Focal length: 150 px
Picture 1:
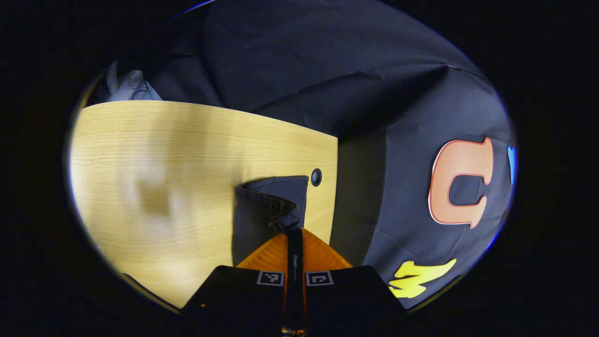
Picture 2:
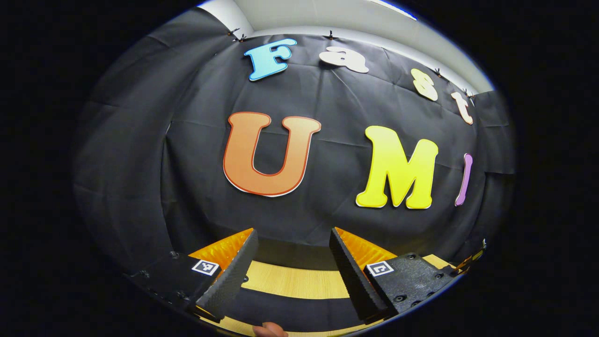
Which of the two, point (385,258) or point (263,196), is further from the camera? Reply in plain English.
Measured from the camera, the farther of point (385,258) and point (263,196) is point (263,196).
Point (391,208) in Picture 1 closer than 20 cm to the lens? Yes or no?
no
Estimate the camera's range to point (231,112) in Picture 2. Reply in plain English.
The range from the camera to point (231,112) in Picture 2 is 47.1 cm.
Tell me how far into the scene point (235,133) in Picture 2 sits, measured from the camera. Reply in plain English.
The z-distance from the camera to point (235,133) in Picture 2 is 45.9 cm.
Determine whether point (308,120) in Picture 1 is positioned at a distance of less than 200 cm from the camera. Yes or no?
yes
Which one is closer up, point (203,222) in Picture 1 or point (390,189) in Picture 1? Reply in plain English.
Weighing point (203,222) in Picture 1 against point (390,189) in Picture 1 for camera distance, the nearer is point (203,222) in Picture 1.
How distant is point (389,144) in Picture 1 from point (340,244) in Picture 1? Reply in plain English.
The distance separating point (340,244) in Picture 1 and point (389,144) in Picture 1 is roughly 47.0 cm.
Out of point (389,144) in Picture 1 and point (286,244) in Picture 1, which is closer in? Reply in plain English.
Between point (389,144) in Picture 1 and point (286,244) in Picture 1, the lens is nearest to point (286,244) in Picture 1.
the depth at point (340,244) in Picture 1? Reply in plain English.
The depth of point (340,244) in Picture 1 is 53.5 cm.
